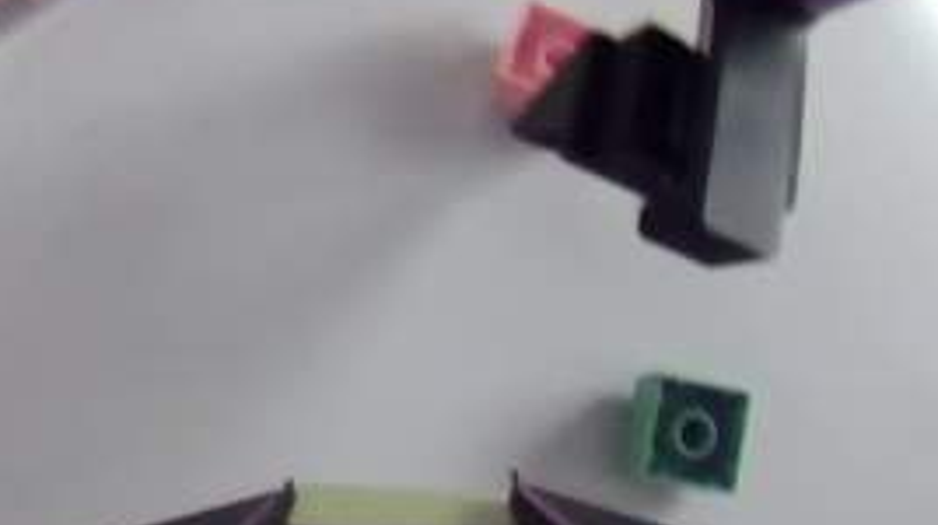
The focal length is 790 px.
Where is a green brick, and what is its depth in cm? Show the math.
Position in the image: (687, 414)
Endpoints: (677, 485), (693, 384)
Size in the image = sqrt((693 - 677)^2 + (485 - 384)^2) = 102 px
Actual size: about 3.0 cm
Distance = focal length * actual size / size in the image = 790 * 3.0 / 102 = 23.2 cm
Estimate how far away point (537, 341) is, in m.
0.240
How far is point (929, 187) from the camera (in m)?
0.262
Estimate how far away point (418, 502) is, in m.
0.101
